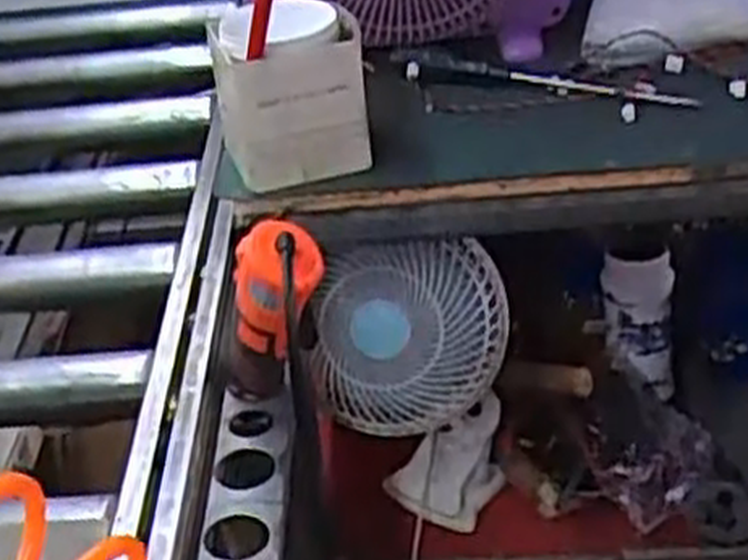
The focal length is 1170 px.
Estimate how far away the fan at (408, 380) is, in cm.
102.5
